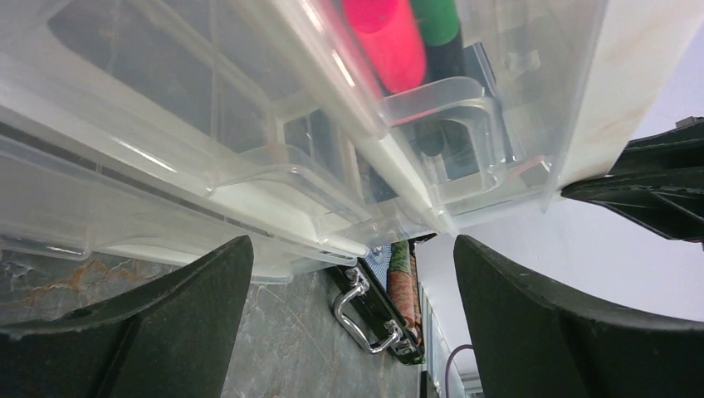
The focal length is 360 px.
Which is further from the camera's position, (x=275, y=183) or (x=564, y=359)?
(x=275, y=183)

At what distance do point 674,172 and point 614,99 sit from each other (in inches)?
3.29

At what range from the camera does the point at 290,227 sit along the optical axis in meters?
0.18

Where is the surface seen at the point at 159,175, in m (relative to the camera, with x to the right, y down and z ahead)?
(-0.064, -0.008, 0.116)

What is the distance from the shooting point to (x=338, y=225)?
0.672 feet

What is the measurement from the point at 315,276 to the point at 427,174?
0.22 metres

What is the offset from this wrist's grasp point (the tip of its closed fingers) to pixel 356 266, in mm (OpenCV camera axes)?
(1, 46, 198)

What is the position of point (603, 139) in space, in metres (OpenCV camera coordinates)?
(0.098, -0.024, 0.142)

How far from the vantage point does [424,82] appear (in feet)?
0.36

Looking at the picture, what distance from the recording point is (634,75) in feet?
0.35

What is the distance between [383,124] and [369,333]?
0.34m

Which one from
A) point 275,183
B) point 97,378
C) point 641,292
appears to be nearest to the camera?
point 97,378

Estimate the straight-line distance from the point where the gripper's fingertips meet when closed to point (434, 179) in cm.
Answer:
4.5

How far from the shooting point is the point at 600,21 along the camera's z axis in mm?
87

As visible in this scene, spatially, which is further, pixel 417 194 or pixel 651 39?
pixel 417 194

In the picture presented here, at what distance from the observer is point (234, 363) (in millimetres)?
213

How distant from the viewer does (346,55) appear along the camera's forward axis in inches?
3.56

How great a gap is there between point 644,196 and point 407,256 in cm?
34.6

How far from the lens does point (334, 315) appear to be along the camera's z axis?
0.34m

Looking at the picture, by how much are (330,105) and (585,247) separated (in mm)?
705

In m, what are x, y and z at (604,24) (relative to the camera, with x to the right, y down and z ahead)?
(0.061, -0.043, 0.087)

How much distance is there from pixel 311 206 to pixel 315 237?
23mm

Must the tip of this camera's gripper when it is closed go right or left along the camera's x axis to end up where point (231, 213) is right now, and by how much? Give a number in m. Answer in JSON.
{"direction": "left", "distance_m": 0.051}

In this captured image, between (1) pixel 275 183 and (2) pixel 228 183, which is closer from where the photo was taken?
(2) pixel 228 183

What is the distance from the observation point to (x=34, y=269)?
0.442 ft

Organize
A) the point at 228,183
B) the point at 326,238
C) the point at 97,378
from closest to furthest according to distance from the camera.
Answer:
the point at 97,378
the point at 228,183
the point at 326,238

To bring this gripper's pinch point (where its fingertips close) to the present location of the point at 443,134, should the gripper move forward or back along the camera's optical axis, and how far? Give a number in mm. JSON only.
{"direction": "back", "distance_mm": 24}
